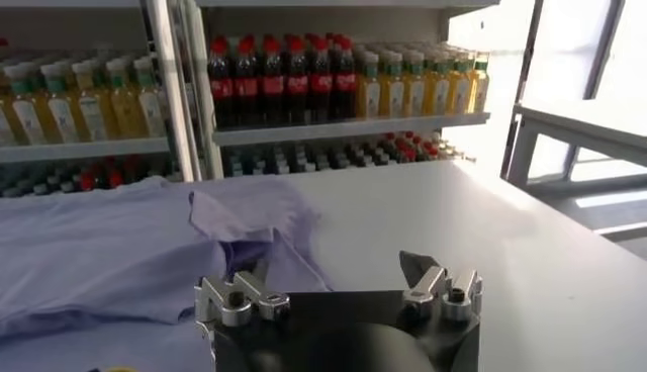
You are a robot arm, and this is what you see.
What's the range from the camera to the surface at (586, 112)? Reply in plain English.
Seen from the camera, the surface at (586, 112) lies at a depth of 0.821 m.
Need depth of the surface at (500, 309) from the camera. Reply in plain English.
From the look of it, the surface at (500, 309) is 0.245 m from the camera.
Give the depth of the surface at (136, 198) relative to the camera. Reply in plain English.
The depth at the surface at (136, 198) is 0.409 m.
Give the depth of the surface at (619, 112) relative to the camera. Reply in plain English.
Seen from the camera, the surface at (619, 112) lies at a depth of 0.811 m.
Give me the range from the camera to the surface at (468, 80). Reply in plain English.
The surface at (468, 80) appears at a camera distance of 1.034 m.
Measure how far the surface at (136, 198) and the surface at (468, 80) are from each other. Reply in plain English.
The distance separating the surface at (136, 198) and the surface at (468, 80) is roughly 0.982 m.
